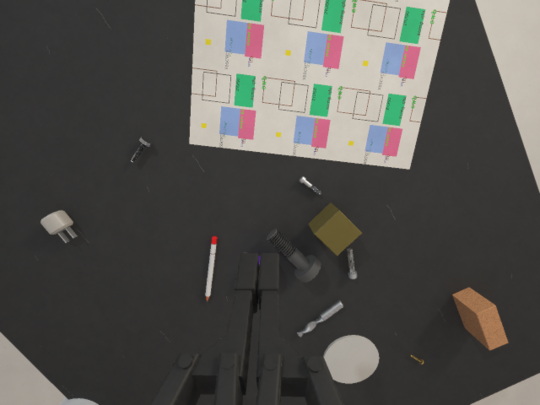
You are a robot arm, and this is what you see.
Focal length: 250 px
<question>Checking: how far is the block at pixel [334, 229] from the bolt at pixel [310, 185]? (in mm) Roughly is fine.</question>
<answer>Best guess: 66 mm.</answer>
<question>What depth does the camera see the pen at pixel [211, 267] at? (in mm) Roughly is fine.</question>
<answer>Looks like 354 mm.</answer>
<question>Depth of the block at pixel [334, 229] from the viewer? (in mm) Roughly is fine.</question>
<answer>307 mm or so.</answer>
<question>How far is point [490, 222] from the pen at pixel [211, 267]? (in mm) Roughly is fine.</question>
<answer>The distance is about 408 mm.</answer>
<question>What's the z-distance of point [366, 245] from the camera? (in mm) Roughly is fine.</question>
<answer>360 mm, roughly.</answer>
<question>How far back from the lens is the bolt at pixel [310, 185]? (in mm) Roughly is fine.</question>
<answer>Approximately 330 mm.</answer>
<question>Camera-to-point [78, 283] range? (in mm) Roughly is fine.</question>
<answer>362 mm, roughly.</answer>
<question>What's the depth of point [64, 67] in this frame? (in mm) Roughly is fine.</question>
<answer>Depth: 298 mm.</answer>
